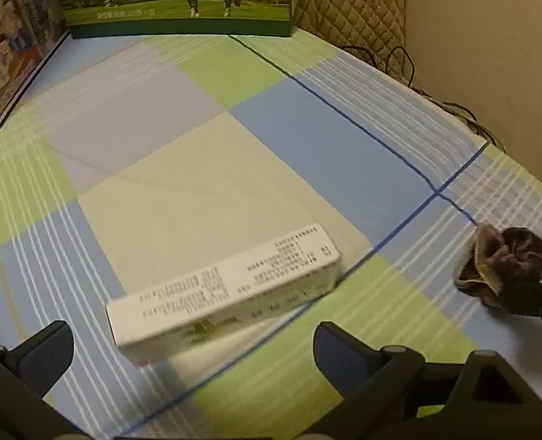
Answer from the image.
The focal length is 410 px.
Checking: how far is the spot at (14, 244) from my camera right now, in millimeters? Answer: 262 mm.
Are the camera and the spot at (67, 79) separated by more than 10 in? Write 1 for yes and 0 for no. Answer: 1
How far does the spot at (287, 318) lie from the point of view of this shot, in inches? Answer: 9.3 in.
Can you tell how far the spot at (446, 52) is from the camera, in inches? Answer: 30.7 in.
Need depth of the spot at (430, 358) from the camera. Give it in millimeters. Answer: 220 mm.
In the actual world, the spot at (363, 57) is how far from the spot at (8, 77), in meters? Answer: 0.650 m.
